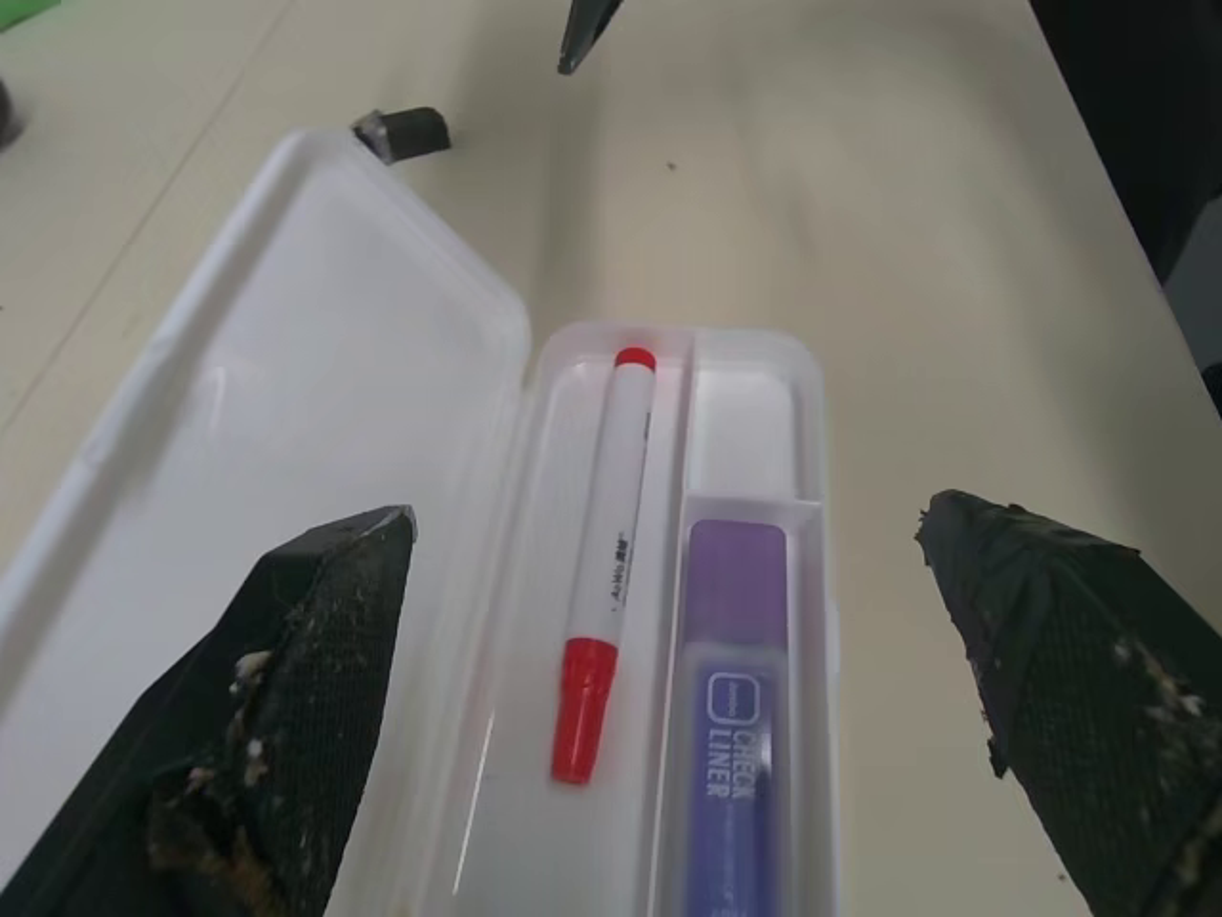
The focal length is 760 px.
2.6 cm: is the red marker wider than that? No
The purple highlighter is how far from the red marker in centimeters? Approx. 4.9 cm
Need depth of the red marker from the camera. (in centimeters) Approx. 19.6 cm
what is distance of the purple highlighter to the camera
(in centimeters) Approx. 17.0 cm
